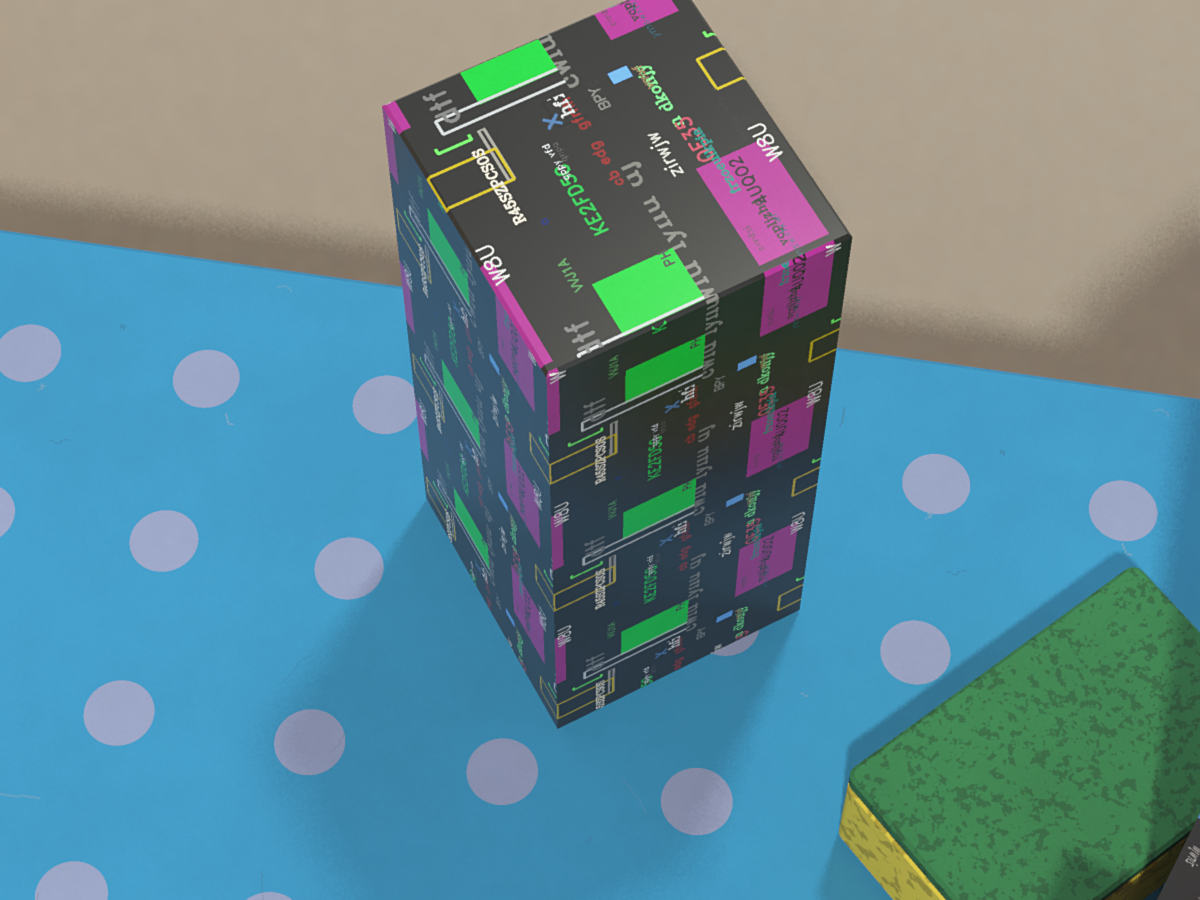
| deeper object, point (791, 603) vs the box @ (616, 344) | Point (791, 603). |
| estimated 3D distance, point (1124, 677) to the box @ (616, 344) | 18.9 centimeters. |
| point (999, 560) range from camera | 77.3 centimeters. |
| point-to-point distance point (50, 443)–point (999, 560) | 25.5 centimeters. |
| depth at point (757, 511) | 69.8 centimeters. |
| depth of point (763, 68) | 124.6 centimeters. |
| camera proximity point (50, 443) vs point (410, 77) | Point (50, 443). |
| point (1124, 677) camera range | 71.3 centimeters. |
